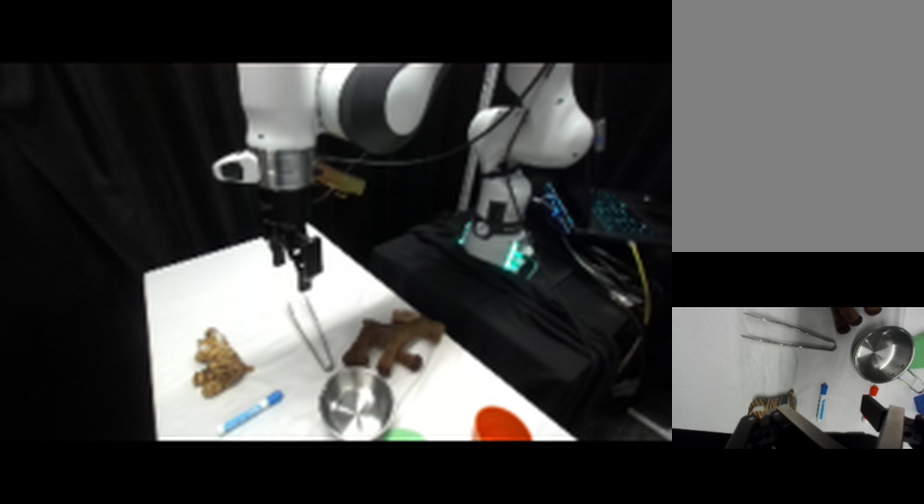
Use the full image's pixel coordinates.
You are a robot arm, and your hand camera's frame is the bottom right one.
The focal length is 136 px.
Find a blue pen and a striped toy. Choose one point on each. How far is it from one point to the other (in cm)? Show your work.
Blue pen: pixel (822, 401), depth ≈ 39.7 cm
Striped toy: pixel (773, 403), depth ≈ 37.0 cm
Gap across the image ≈ 13.6 cm
Depth gap = 39.7 - 37.0 = 2.7 cm
Straight-line distance = √(gap across the image² + depth gap²) = √(13.6² + 2.7²) = 13.9 cm
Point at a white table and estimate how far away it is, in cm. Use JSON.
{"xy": [717, 365], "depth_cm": 37.6}
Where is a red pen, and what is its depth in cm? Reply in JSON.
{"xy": [874, 389], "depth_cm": 38.1}
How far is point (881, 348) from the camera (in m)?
0.342
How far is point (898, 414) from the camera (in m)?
0.101
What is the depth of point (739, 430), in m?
0.088
